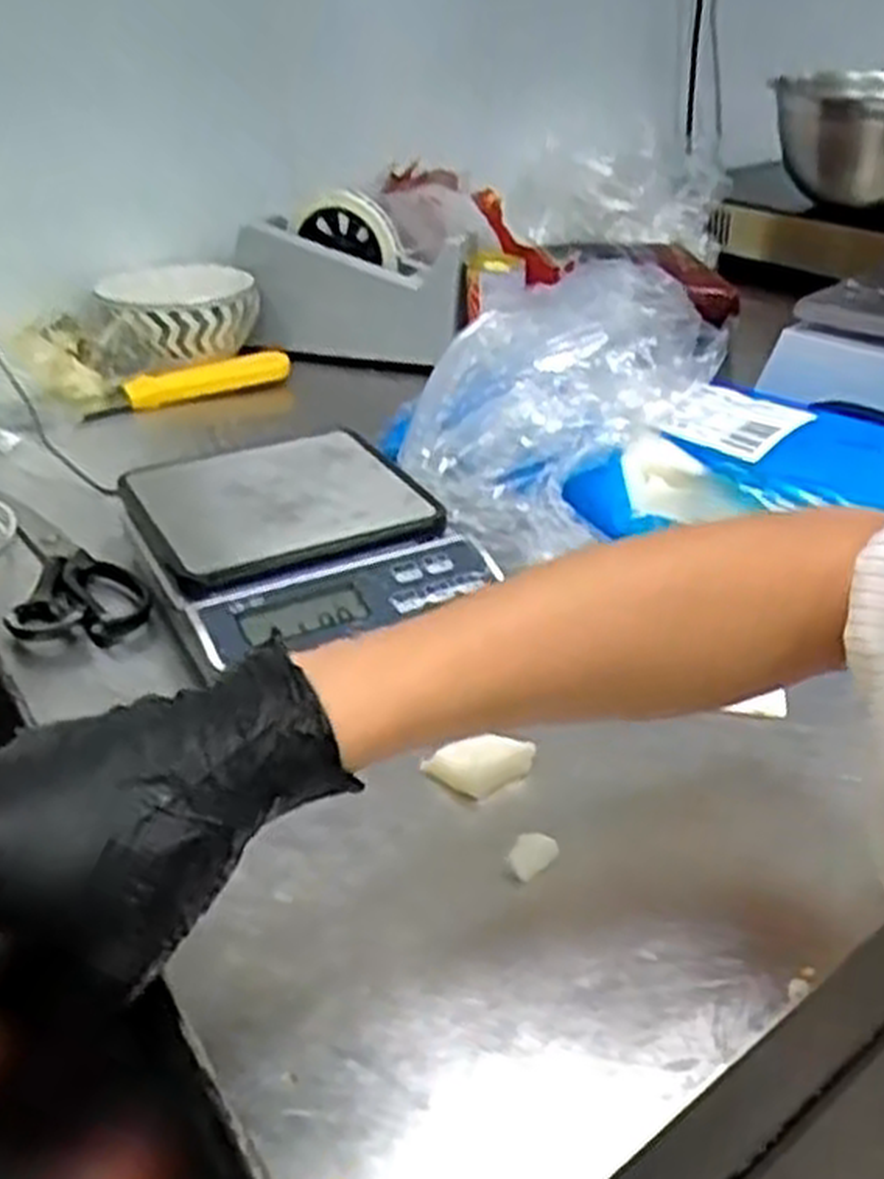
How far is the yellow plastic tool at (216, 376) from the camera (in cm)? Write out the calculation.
Opposite edges: (124, 396), (290, 363)
Physical size across the view ~ 13.6 cm
Apparent size = sqrt((290 - 124)**2 + (396 - 363)**2) = 169 px
Focal length ~ 1120 px
Distance from the camera = focal length * physical size / apparent size = 1120 * 13.6 / 169 = 90.1 cm
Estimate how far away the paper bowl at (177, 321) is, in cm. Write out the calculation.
Opposite edges: (96, 301), (254, 279)
Physical size across the view ~ 13.2 cm
Apparent size = sqrt((254 - 96)**2 + (301 - 279)**2) = 160 px
Distance from the camera = focal length * physical size / apparent size = 1120 * 13.2 / 160 = 92.4 cm
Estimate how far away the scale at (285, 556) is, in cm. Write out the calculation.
Opposite edges: (153, 590), (440, 503)
Physical size across the view ~ 17.2 cm
Apparent size = sqrt((440 - 153)**2 + (590 - 503)**2) = 300 px
Distance from the camera = focal length * physical size / apparent size = 1120 * 17.2 / 300 = 64.2 cm
